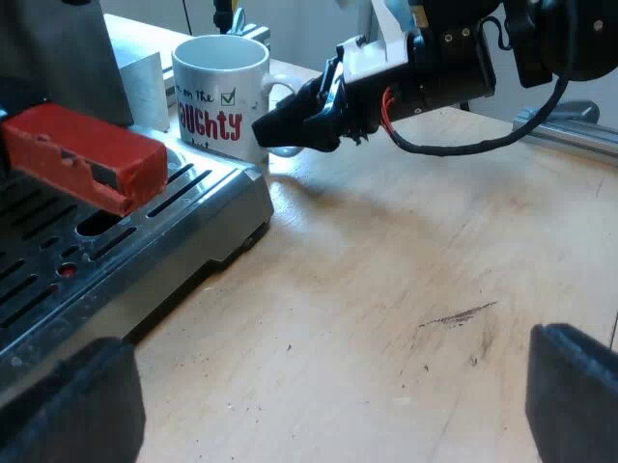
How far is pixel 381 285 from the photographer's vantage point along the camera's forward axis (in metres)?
0.418

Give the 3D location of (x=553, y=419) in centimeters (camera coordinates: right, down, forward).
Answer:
(4.3, 3.1, 10.7)

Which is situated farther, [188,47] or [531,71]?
[188,47]

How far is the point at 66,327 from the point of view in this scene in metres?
0.304

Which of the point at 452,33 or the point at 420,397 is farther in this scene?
the point at 452,33

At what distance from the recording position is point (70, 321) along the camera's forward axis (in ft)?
1.004

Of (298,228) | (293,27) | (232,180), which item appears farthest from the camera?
(293,27)

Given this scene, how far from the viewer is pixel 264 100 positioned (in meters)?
0.499

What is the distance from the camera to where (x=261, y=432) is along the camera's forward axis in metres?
0.319

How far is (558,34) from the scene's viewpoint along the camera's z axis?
0.360 m

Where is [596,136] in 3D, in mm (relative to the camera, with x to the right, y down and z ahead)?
(272, -107, 576)

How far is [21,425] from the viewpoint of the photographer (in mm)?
85

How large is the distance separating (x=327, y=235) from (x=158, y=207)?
138mm

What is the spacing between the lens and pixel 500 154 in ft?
1.904

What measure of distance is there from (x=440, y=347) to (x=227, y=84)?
0.866 ft

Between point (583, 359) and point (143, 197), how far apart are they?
4.82 inches

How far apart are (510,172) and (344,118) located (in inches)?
7.93
